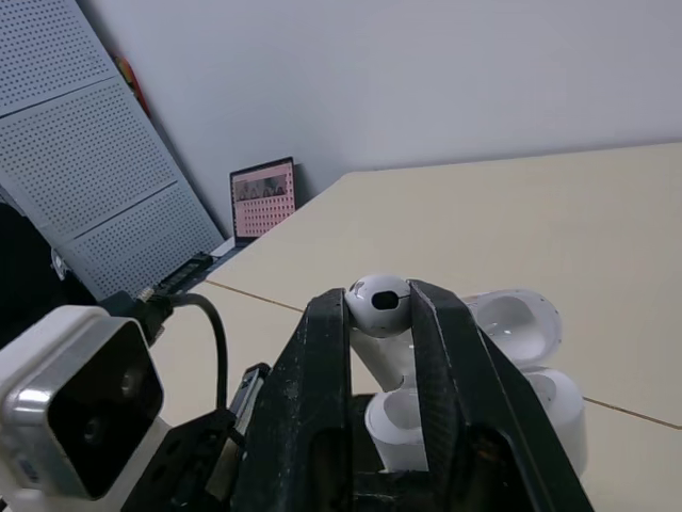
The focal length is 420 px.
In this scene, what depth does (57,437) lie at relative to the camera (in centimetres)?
9.8

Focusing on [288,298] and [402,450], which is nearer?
[402,450]

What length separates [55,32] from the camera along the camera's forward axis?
3.596 ft

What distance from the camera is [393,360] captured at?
0.105 metres

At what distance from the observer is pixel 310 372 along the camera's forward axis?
0.067 metres

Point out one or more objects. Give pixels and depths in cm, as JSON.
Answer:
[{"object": "grey perforated panel", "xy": [97, 160], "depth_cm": 119.5}, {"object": "white earbud", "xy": [378, 303], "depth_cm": 9.7}]

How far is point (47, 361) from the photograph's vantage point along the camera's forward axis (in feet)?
0.356

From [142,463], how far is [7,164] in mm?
1285

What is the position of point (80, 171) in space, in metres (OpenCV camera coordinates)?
(-0.748, -0.247, 1.173)

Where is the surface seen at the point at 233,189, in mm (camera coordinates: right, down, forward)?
(-284, -179, 1084)

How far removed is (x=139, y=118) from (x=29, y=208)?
393 millimetres

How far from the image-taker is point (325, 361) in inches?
2.71

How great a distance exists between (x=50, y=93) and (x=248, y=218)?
0.648 metres

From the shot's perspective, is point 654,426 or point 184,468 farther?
point 654,426

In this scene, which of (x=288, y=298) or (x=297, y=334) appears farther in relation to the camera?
(x=288, y=298)

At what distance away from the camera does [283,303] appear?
19.77 inches

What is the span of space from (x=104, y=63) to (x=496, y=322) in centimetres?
141.6

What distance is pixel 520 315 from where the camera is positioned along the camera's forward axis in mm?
100
